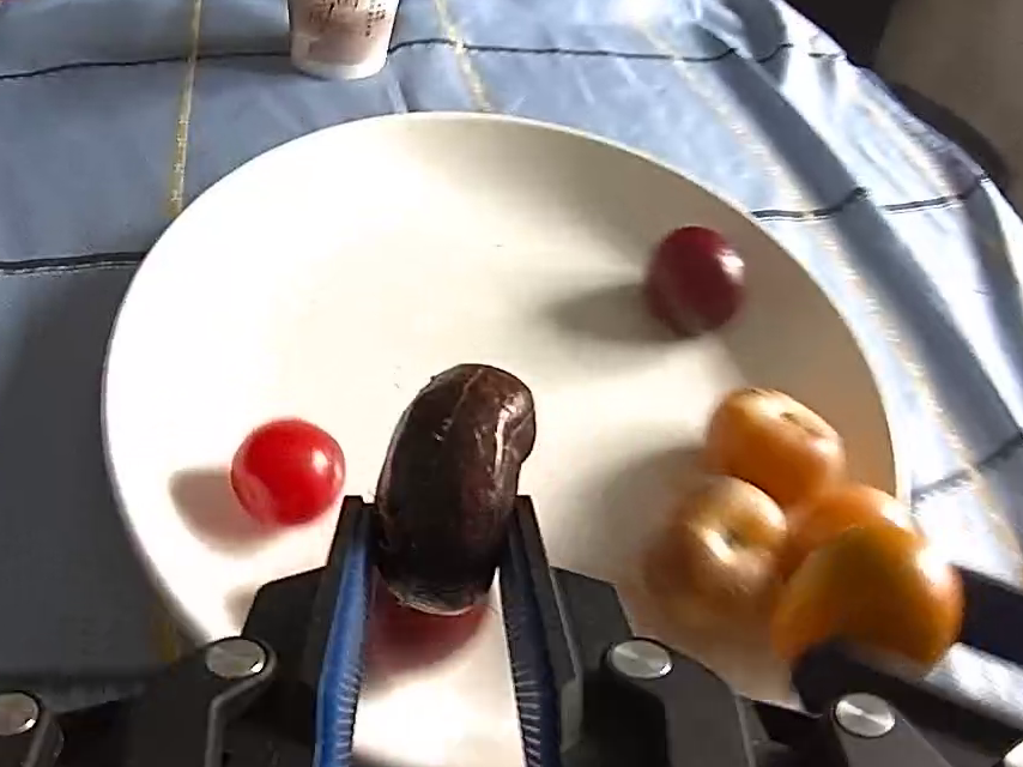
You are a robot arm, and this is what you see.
<question>If a tape measure were stretched from the orange fruit at (879, 590) to the dark wrinkled fruit at (460, 445), which way would it unroll in the image, right or left?
(A) right
(B) left</question>
<answer>(B) left</answer>
<question>Seen from the reverse side of a transparent slide of this photo, which side of the orange fruit at (879, 590) is the dark wrinkled fruit at (460, 445) on: right or left?
(A) left
(B) right</question>
<answer>(B) right</answer>
